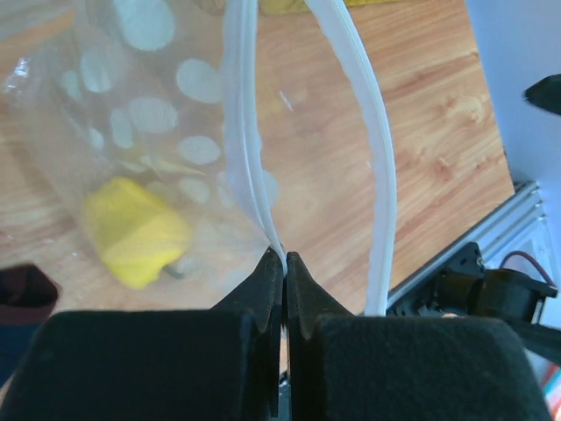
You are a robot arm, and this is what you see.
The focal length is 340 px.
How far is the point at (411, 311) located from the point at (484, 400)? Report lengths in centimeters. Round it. 52 centimetres
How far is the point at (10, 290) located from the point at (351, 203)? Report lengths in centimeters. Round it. 37 centimetres
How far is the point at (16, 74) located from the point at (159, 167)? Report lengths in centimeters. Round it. 14 centimetres
